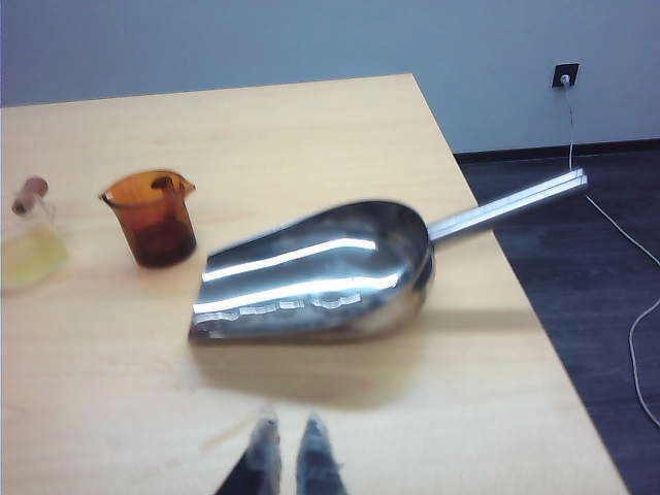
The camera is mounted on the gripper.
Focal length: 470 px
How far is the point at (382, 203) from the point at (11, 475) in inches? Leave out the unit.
10.5
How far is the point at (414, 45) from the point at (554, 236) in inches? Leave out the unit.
33.8
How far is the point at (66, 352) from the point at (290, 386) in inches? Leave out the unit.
6.1
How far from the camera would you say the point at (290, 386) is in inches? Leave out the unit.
10.8
